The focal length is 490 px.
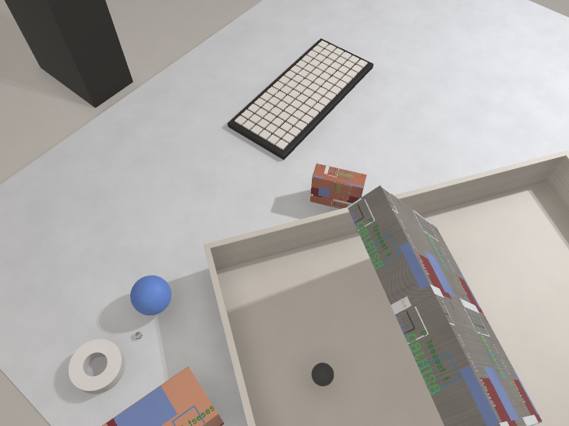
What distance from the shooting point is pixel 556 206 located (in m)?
0.813

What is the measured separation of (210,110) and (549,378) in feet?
2.336

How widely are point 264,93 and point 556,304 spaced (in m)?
0.611

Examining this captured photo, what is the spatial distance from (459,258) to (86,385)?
1.866 feet

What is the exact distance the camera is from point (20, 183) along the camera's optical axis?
83.9cm

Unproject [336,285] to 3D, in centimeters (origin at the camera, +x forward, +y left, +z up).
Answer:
(73.5, -7.8, -11.0)

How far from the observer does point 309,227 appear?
28.54 inches

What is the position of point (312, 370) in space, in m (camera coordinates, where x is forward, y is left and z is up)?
(0.651, -0.037, -0.211)

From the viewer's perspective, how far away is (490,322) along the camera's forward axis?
70.4 cm

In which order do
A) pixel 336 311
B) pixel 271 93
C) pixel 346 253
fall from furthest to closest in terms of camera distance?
1. pixel 271 93
2. pixel 346 253
3. pixel 336 311

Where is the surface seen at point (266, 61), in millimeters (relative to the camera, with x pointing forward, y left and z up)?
(1007, 38, 312)

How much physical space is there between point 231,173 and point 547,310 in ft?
1.782

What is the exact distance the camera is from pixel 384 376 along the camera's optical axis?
0.663 m

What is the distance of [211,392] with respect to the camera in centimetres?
65.4

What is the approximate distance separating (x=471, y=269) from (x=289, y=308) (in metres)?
0.289

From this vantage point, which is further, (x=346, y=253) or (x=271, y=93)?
(x=271, y=93)

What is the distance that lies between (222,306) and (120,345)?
6.68 inches

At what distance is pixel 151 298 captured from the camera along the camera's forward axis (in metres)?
0.672

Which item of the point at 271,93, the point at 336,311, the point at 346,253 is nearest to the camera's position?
the point at 336,311

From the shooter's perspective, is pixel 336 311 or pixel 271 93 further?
pixel 271 93

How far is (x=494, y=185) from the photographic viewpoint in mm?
794

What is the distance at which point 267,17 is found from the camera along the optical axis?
108.4 centimetres

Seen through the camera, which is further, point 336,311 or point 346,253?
point 346,253
